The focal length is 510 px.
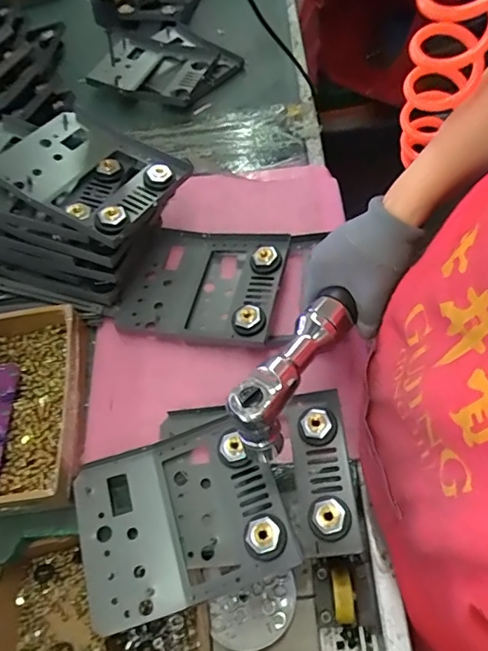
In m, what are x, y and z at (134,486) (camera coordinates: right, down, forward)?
(-0.108, 0.159, 0.501)

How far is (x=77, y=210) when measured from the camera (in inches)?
22.16

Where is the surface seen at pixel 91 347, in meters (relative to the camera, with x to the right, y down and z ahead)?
(-0.181, 0.026, 0.604)

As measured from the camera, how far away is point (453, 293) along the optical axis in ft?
0.920

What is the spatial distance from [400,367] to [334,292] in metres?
0.107

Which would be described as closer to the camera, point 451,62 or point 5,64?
point 451,62

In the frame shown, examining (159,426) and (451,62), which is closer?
(451,62)

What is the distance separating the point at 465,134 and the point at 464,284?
0.597 ft

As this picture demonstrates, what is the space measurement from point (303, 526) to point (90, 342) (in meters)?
0.319

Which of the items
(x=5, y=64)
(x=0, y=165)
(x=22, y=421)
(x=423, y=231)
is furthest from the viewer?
(x=5, y=64)

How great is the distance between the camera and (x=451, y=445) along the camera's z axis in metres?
0.282

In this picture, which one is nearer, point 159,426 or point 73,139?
point 159,426

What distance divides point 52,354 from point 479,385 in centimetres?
47.3

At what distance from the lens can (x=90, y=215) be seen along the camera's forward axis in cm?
56.7

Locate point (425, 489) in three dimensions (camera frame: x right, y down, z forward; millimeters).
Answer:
(113, 102, 316)

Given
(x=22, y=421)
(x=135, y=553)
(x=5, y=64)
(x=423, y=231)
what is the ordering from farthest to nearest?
(x=5, y=64), (x=22, y=421), (x=135, y=553), (x=423, y=231)

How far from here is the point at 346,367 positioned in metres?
0.555

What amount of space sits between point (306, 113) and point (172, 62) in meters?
0.265

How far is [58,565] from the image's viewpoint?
554 mm

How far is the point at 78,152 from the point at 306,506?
47.3 cm

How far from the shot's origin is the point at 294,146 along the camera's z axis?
742 millimetres

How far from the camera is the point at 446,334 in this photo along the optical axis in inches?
11.43

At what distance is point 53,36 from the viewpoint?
96.4 cm
